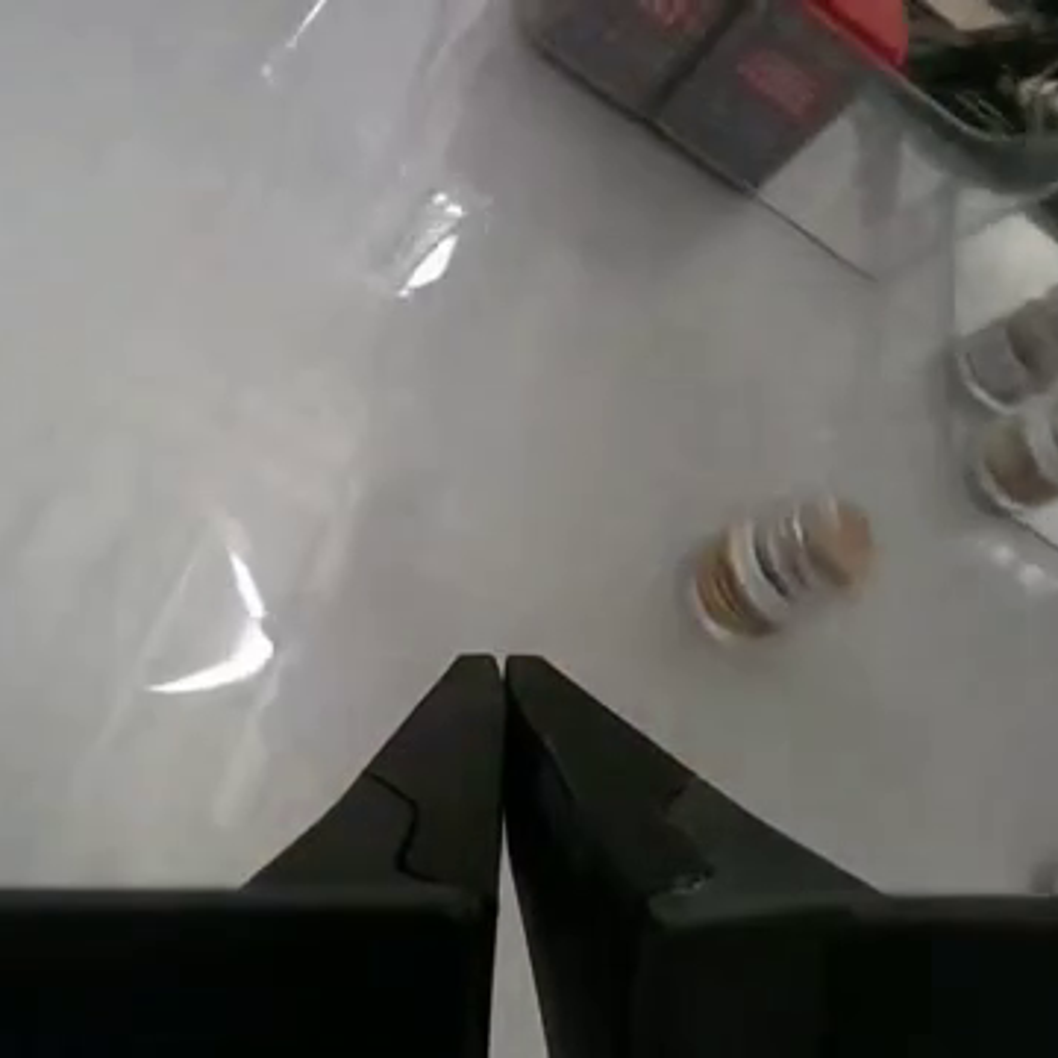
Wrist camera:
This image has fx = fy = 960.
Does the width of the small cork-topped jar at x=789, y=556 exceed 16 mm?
yes
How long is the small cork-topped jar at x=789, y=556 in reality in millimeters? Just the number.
61
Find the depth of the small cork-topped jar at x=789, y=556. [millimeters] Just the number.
300
